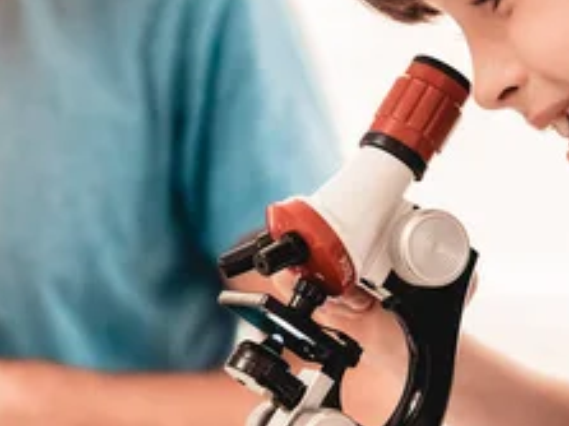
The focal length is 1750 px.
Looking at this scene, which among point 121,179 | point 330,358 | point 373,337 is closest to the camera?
point 330,358

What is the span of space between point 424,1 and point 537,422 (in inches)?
12.8

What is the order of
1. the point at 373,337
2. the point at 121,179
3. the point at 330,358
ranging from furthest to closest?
the point at 121,179 > the point at 373,337 > the point at 330,358

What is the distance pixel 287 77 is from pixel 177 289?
0.82 feet

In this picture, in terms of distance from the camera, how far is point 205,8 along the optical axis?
185cm

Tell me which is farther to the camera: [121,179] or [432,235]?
[121,179]

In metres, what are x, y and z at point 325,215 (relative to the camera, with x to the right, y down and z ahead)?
(0.02, 0.00, 0.94)

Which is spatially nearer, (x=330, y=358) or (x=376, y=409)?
(x=330, y=358)

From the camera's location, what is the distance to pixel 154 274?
1831mm

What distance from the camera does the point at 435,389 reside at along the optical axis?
1.00m

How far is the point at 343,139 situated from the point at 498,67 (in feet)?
2.75

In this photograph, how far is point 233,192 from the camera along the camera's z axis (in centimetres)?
181

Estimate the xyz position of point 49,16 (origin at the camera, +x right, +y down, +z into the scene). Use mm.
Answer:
(-248, -208, 1843)

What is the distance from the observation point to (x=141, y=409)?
5.93ft

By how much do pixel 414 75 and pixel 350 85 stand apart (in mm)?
904

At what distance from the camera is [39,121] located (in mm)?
1831

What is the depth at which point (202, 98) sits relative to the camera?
1.83m

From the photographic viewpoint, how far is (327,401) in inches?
37.2

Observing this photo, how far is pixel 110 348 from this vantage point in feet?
5.98

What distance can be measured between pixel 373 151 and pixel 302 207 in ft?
0.19

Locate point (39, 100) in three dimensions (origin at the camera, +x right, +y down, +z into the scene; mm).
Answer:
(-257, -118, 1834)

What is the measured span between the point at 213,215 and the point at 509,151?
329 mm
